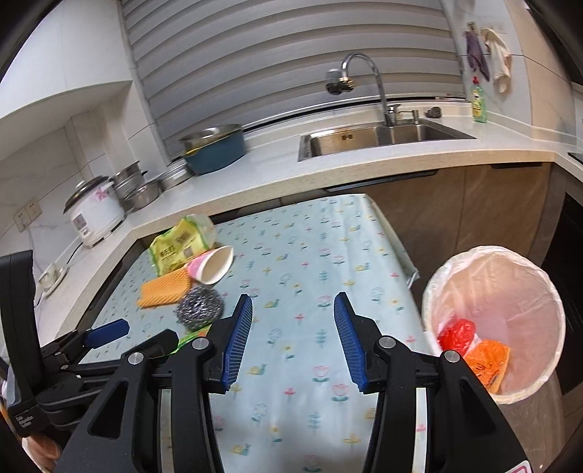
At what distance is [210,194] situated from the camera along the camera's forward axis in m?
0.578

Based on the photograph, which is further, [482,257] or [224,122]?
[224,122]

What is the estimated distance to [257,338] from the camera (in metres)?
0.262

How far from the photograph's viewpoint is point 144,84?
79.0cm

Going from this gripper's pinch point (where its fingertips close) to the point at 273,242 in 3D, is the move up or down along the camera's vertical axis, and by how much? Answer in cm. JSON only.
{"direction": "up", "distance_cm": 4.0}

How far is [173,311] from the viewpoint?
13.64 inches

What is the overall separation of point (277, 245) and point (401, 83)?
1.019 metres

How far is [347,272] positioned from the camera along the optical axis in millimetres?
308

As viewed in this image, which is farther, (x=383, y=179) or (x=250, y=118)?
(x=250, y=118)

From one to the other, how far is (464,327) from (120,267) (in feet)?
2.875

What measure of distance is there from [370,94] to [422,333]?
105.1 cm

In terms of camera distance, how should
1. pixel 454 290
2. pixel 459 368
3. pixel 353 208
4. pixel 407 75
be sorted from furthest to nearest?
1. pixel 407 75
2. pixel 353 208
3. pixel 454 290
4. pixel 459 368

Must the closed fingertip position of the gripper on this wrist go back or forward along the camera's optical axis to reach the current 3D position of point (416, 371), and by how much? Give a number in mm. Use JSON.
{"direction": "back", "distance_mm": 65}

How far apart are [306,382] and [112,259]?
63.2 centimetres

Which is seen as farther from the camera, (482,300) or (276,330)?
(482,300)

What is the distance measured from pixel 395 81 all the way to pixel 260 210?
3.024 ft

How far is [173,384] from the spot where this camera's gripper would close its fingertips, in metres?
0.085

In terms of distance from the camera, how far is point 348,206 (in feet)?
1.486

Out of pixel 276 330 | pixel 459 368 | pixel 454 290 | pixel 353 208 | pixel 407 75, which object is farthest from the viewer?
pixel 407 75

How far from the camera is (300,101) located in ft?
2.932

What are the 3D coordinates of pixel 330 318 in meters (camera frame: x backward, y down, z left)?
(-0.257, 0.088, -0.045)

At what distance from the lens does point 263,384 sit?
0.687 ft

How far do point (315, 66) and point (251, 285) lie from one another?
978 millimetres

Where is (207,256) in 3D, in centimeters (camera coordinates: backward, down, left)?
(-37.1, 2.0, 14.6)

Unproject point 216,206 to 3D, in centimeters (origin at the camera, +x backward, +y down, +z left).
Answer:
(-54.5, -9.7, 19.4)

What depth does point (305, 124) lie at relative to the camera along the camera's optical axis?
914 millimetres

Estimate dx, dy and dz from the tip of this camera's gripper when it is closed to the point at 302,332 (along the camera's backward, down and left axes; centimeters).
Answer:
(-12.3, 6.7, -1.1)
